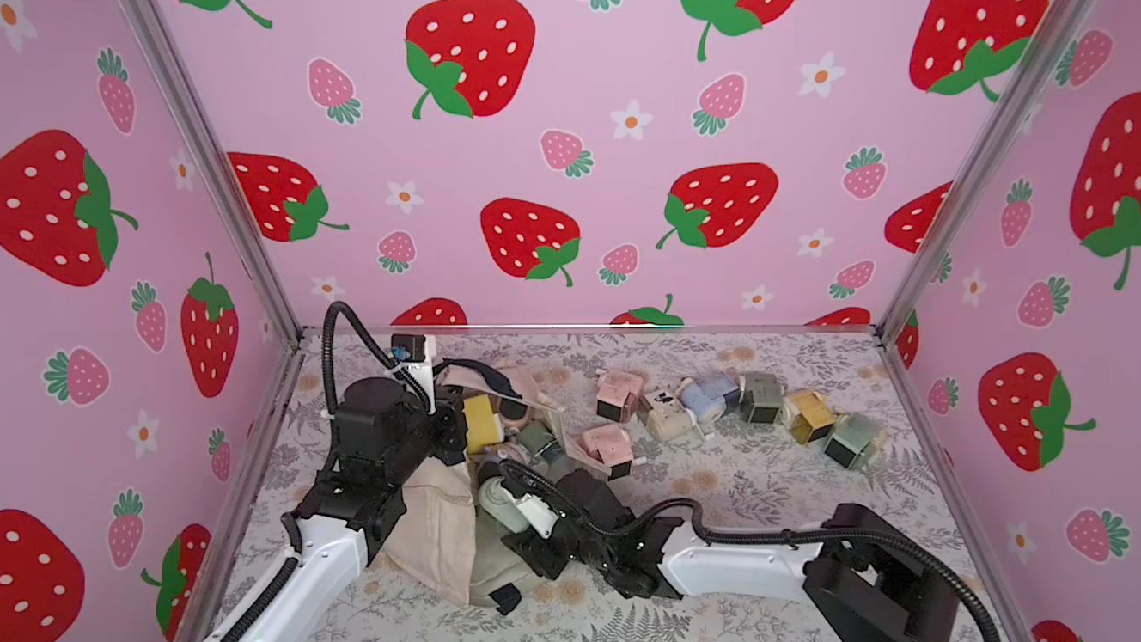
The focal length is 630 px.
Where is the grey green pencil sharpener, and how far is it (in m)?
(762, 395), 1.062 m
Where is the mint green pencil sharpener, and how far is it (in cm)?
(857, 442), 100.6 cm
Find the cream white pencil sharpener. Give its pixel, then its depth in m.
(668, 418), 1.054 m
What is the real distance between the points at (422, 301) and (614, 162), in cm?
46.0
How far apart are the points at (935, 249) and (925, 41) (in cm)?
37.1
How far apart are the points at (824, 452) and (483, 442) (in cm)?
56.9
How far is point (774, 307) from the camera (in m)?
1.241
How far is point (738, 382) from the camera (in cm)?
109.8
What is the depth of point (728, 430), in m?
1.092
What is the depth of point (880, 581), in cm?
53.5
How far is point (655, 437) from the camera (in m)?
1.065
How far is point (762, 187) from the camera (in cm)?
103.9
